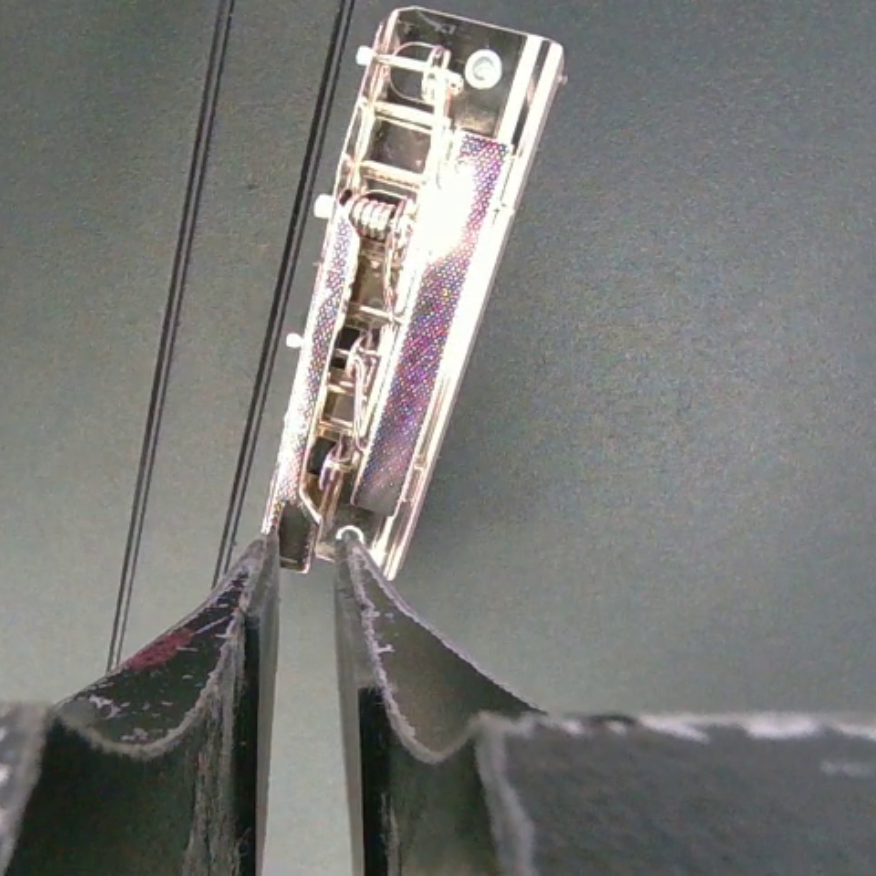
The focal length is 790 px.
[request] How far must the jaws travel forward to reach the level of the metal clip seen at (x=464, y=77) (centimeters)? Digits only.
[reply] 4.6
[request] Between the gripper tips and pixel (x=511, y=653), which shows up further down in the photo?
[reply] pixel (x=511, y=653)
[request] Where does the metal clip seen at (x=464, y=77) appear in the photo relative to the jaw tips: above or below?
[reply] above
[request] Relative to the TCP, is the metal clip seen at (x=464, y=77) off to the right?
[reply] yes
